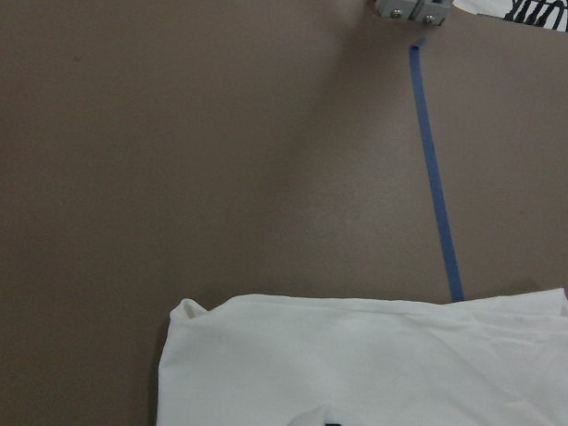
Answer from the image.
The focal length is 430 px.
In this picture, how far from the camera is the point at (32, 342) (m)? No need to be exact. Approximately 0.24 meters.
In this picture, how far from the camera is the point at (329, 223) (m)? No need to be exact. Approximately 0.31 meters.
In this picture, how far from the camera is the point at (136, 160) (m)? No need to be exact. Approximately 0.30 meters.
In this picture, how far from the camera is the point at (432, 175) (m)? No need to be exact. Approximately 0.34 meters.
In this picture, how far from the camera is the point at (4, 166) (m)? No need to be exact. Approximately 0.28 meters.
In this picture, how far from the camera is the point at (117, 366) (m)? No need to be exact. Approximately 0.25 meters.
